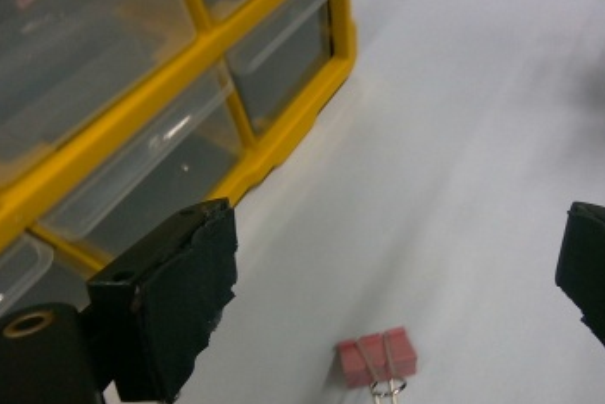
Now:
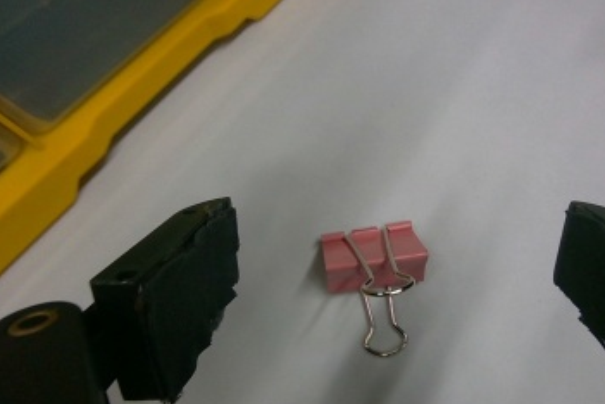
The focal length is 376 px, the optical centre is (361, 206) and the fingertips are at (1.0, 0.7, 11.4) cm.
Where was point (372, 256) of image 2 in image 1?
[376, 359]
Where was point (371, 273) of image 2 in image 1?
[376, 374]
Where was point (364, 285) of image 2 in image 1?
[372, 387]
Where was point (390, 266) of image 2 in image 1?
[389, 369]
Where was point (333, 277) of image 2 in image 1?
[348, 376]
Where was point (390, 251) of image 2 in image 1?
[389, 354]
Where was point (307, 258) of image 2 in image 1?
[328, 360]
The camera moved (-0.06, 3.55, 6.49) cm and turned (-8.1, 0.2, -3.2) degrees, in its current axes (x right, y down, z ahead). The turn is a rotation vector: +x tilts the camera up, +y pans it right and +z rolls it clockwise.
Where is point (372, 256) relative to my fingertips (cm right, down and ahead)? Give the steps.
Same point in image 1: (376, 359)
Lens distortion: small
Without the rotation = (376, 359) rotated by (8.1, -0.2, 3.2) degrees = (367, 301)
Disparity in y = 301 - 256 = 45 px
Pixels from centre = 301 - 206 = 95 px
Depth = (focal length × move down - pixels from centre × move ahead) / disparity = (376 × 3.55 - 95 × 6.49) / 45 = (1334.8 - 616.55) / 45 = 718.25 / 45 = 16.0 cm
Right of the camera = (x - centre x) × depth / focal length = (372 - 361) × 16.0 / 376 = 0.5 cm
Down from the camera = (y - centre y) × depth / focal length = (256 - 206) × 16.0 / 376 = 2.1 cm
Offset = (right, down, depth) - fingertips = (0.5, 2.1, 16.0) - (1.0, 0.7, 11.4) = (-0.5, 1.4, 4.6) cm
Between the fingers? no
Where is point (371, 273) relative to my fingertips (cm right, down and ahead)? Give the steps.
Same point in image 1: (376, 374)
Lens distortion: small
Without the rotation = (376, 374) rotated by (8.1, -0.2, 3.2) degrees = (366, 314)
Disparity in y = 314 - 273 = 41 px
Pixels from centre = 314 - 206 = 108 px
Depth = (focal length × move down - pixels from centre × move ahead) / disparity = (376 × 3.55 - 108 × 6.49) / 41 = (1334.8 - 700.92) / 41 = 633.88 / 41 = 15.5 cm
Right of the camera = (x - centre x) × depth / focal length = (371 - 361) × 15.5 / 376 = 0.4 cm
Down from the camera = (y - centre y) × depth / focal length = (273 - 206) × 15.5 / 376 = 2.8 cm
Offset = (right, down, depth) - fingertips = (0.4, 2.8, 15.5) - (1.0, 0.7, 11.4) = (-0.6, 2.1, 4.1) cm
Between the fingers? no
